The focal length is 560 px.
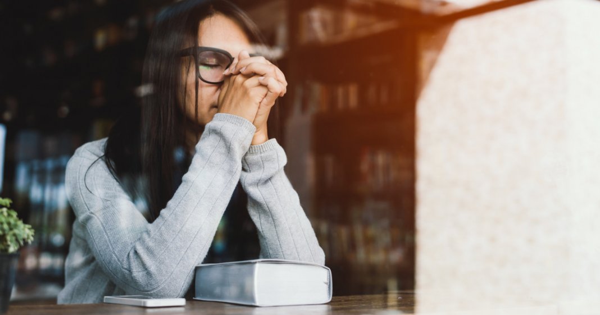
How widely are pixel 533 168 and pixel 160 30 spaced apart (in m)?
1.83

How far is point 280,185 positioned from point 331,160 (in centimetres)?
216

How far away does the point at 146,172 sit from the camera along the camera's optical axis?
4.20 feet

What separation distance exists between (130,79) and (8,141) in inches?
37.2

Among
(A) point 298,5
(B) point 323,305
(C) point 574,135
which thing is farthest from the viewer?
(A) point 298,5

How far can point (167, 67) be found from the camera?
130cm

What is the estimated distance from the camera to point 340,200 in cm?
324

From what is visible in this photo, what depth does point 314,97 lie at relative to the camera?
318 centimetres

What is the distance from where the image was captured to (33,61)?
3.63m

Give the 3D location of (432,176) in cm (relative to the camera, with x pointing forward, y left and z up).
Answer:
(310, -74, -10)

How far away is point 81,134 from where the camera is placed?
341cm

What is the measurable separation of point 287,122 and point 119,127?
184 cm

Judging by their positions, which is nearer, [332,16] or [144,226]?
[144,226]

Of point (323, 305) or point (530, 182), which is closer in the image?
point (323, 305)

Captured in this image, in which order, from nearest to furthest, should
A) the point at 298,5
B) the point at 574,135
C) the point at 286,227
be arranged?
the point at 286,227 < the point at 574,135 < the point at 298,5

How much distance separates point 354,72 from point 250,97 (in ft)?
7.28

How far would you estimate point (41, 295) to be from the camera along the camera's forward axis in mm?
3346

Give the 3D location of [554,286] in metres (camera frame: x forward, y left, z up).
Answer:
(2.44, -1.11, -0.57)

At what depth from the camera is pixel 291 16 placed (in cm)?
317

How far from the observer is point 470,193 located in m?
2.85

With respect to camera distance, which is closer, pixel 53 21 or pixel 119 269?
pixel 119 269

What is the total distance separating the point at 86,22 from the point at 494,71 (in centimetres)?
254

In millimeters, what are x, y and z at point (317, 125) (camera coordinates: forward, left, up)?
(3250, -100, 187)
